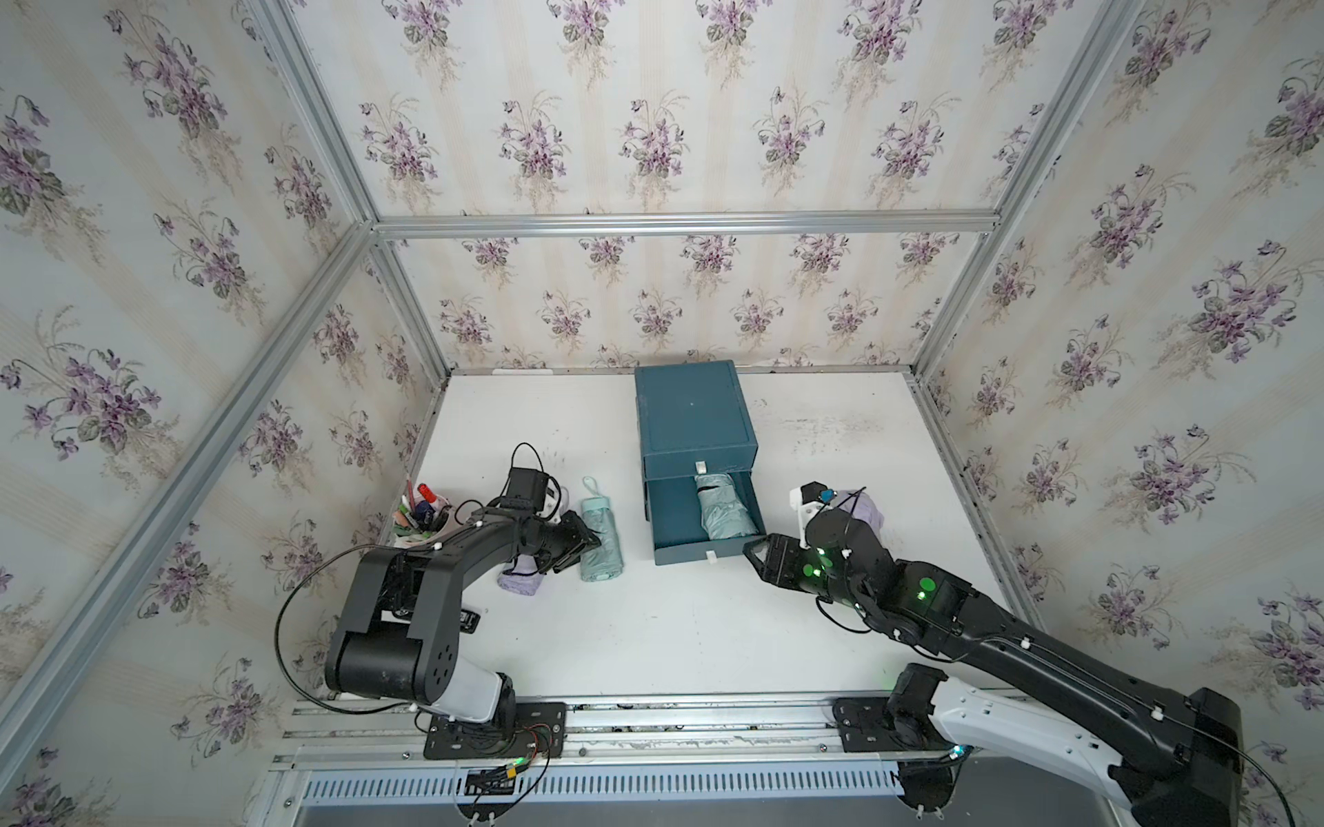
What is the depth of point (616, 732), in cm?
75.9
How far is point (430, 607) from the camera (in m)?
0.455
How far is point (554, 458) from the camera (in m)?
1.067
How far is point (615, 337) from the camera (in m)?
1.200
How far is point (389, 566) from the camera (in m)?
0.471
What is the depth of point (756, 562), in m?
0.706
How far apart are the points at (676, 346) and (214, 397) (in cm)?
84.8
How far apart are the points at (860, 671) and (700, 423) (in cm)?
47.9
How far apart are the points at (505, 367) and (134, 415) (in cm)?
73.9
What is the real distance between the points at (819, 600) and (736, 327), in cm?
70.6
